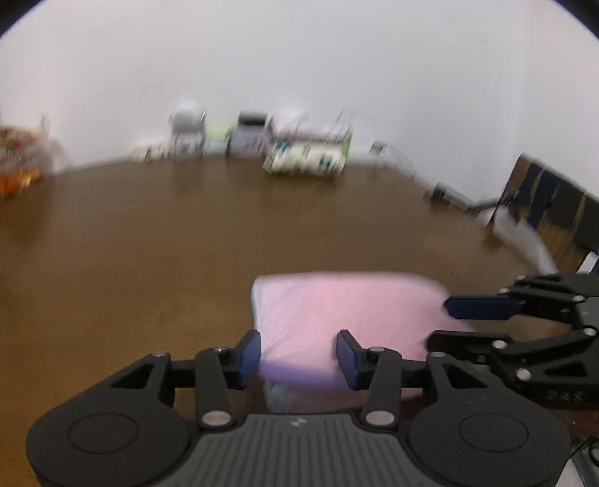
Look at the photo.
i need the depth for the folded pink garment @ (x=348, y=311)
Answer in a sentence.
The folded pink garment @ (x=348, y=311) is at a depth of 17 cm.

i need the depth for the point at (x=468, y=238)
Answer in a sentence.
The point at (x=468, y=238) is at a depth of 40 cm.

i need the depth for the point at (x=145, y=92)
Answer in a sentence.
The point at (x=145, y=92) is at a depth of 50 cm.

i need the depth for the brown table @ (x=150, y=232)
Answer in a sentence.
The brown table @ (x=150, y=232) is at a depth of 30 cm.

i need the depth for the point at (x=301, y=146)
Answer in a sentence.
The point at (x=301, y=146) is at a depth of 48 cm.

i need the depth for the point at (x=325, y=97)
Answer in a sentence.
The point at (x=325, y=97) is at a depth of 64 cm.

